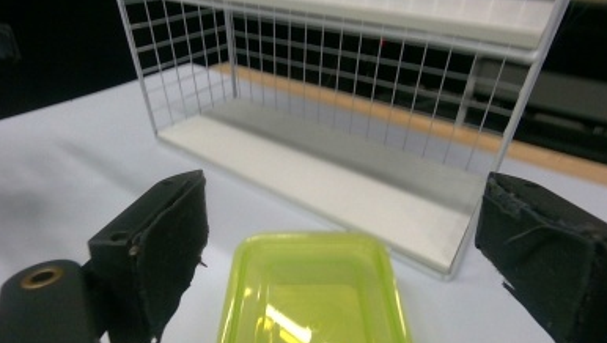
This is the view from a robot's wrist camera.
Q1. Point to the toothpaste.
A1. toothpaste not found

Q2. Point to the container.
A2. (313, 301)

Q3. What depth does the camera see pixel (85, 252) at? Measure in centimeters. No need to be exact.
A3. 31

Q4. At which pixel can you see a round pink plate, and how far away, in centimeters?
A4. not visible

